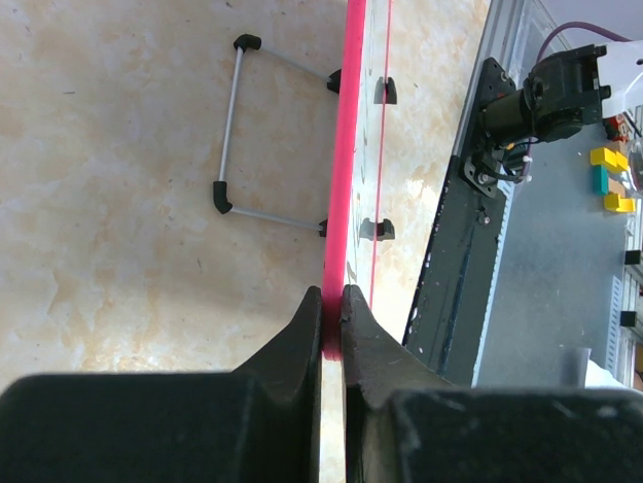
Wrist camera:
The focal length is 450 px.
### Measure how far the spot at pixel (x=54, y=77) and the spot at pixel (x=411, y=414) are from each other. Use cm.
34.1 centimeters

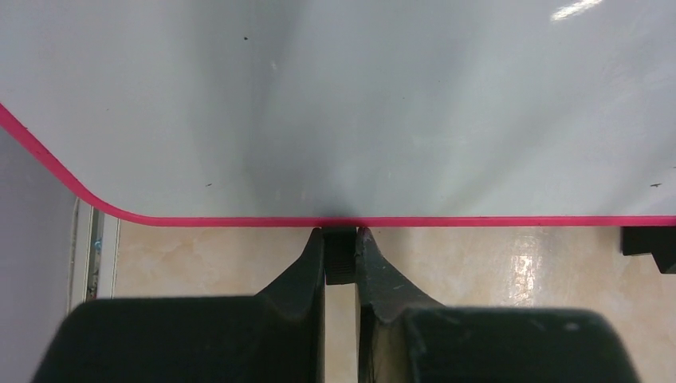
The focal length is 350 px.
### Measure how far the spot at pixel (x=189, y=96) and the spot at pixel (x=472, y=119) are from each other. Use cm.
8.7 centimeters

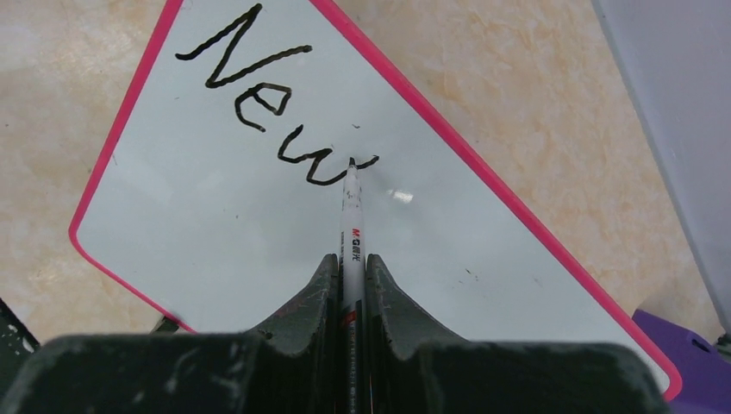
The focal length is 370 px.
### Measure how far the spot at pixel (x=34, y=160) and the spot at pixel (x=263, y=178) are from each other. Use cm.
23.7 centimeters

